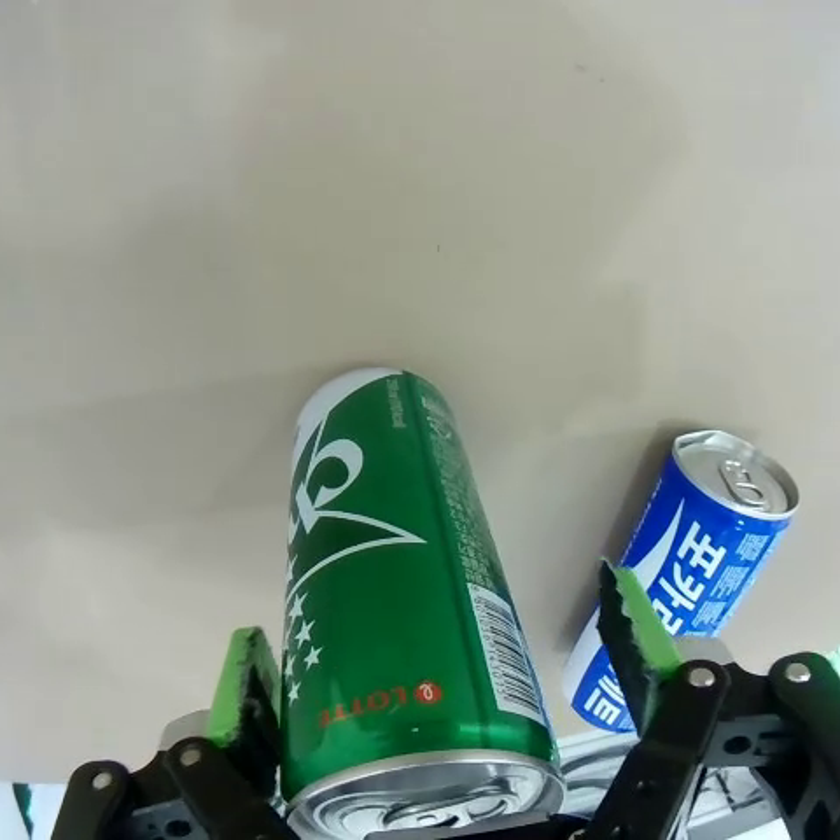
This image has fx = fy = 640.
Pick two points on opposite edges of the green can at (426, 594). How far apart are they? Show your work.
Real size: about 4.6 cm
Edge pixels: (285, 617), (504, 582)
Size in pixels = sqrt((504 - 285)^2 + (617 - 582)^2) = 222 px
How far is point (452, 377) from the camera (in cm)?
20.3
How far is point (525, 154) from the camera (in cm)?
16.4
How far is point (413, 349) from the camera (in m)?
0.196
